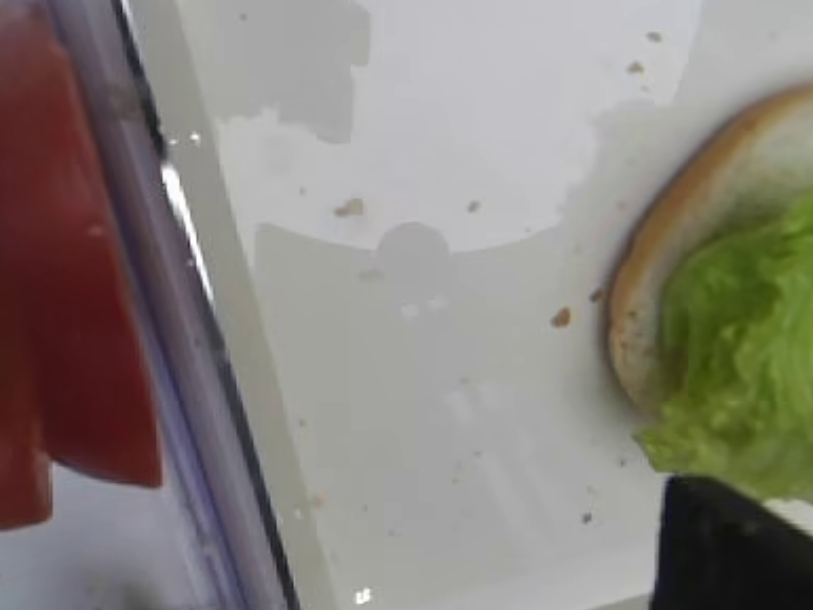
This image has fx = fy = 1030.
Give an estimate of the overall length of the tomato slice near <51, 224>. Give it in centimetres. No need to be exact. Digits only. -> 7
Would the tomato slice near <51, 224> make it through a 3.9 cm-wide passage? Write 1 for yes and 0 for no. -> 1
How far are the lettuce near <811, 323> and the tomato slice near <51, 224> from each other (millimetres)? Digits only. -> 153
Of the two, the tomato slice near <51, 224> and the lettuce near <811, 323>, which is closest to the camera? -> tomato slice
